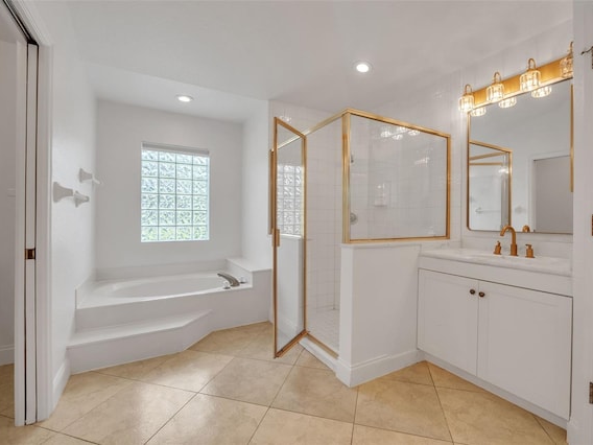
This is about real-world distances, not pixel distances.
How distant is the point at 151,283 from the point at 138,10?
2.56 metres

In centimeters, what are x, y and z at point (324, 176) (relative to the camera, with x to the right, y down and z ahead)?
(29, -49, 289)

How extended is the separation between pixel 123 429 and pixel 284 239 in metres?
1.52

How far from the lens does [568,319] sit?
1.34 metres

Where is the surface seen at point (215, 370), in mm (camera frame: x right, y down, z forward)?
(-595, 1089, 2022)

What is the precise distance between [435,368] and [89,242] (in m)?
3.36

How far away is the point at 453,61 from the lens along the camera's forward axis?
2.18 m

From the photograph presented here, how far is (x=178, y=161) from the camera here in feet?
11.9

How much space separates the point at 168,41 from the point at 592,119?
254 centimetres

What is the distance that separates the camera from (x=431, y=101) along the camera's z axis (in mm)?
2567

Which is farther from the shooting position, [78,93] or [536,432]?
[78,93]

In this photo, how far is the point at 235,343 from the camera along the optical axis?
247cm

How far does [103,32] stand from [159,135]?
1571mm

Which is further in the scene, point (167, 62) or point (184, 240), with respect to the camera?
point (184, 240)

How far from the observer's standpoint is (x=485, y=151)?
2.15m

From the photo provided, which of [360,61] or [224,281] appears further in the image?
[224,281]

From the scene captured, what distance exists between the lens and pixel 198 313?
2.60 m

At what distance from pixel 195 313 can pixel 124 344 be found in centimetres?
60

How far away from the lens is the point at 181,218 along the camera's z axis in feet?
12.0

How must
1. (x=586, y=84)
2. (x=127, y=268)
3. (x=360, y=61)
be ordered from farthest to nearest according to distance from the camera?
(x=127, y=268) > (x=360, y=61) > (x=586, y=84)

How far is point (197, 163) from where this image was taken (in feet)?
12.3

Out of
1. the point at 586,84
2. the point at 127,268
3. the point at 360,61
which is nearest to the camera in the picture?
the point at 586,84

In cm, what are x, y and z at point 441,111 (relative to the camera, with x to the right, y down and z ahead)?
(131, -101, 247)
